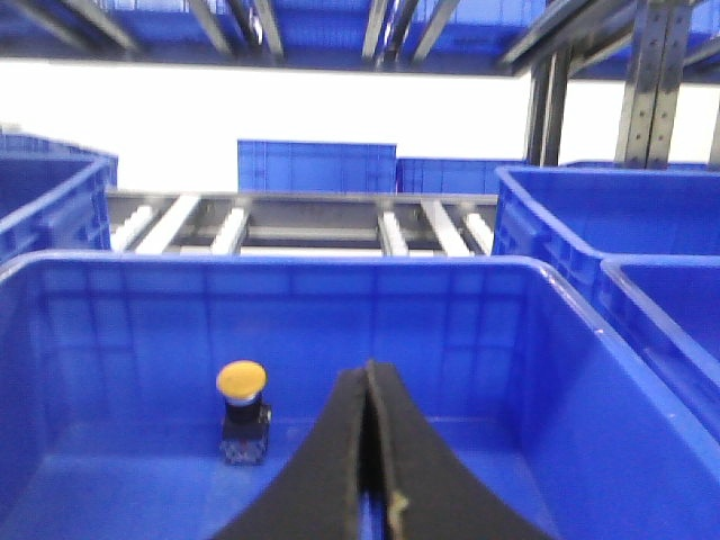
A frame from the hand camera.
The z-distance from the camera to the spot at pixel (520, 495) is 41.4 centimeters.
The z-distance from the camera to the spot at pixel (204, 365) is 45.7 centimeters.
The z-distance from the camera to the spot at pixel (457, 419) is 48.6 centimeters.
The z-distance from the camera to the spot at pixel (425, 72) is 145.0 centimeters.
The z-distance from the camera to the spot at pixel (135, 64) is 142.8 centimeters.
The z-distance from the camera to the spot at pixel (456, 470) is 7.6 centimeters.
